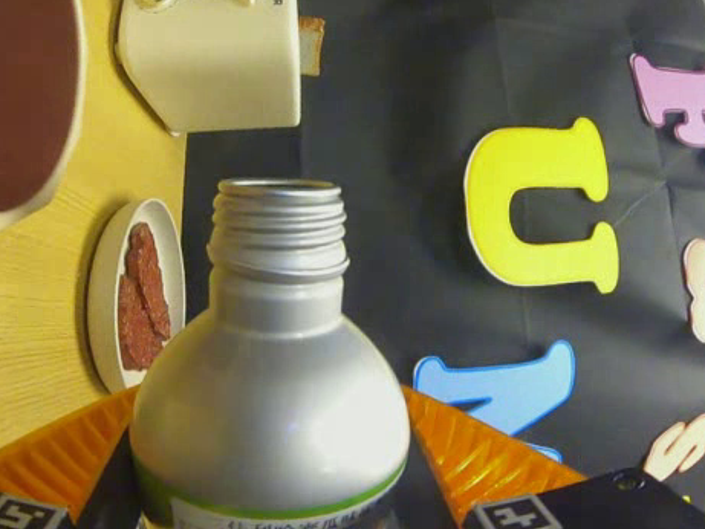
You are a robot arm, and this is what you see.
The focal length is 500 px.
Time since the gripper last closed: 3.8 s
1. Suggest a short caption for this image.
Open silver bottle between orange gripper fingers
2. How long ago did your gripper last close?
My gripper last closed 3.8 seconds ago.
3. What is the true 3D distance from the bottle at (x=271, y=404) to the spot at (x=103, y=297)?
25.3 centimetres.
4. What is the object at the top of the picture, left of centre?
A cream toaster
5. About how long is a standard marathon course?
A standard marathon is about 42.2 kilometres long.
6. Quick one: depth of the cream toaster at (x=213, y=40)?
36.0 centimetres.
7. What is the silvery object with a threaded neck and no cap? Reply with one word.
Bottle
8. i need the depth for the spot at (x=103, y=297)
30.0 centimetres.
